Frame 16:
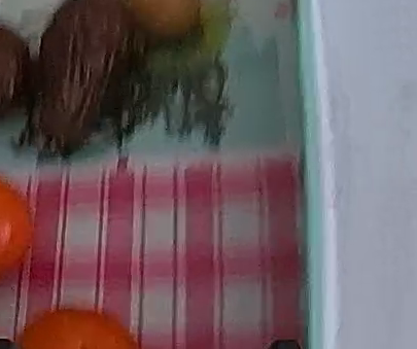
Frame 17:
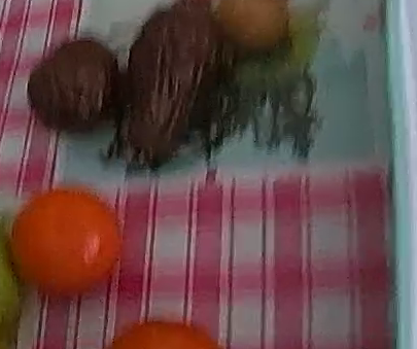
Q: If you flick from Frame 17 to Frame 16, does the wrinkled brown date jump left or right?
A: left
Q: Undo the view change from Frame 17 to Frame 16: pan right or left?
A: left
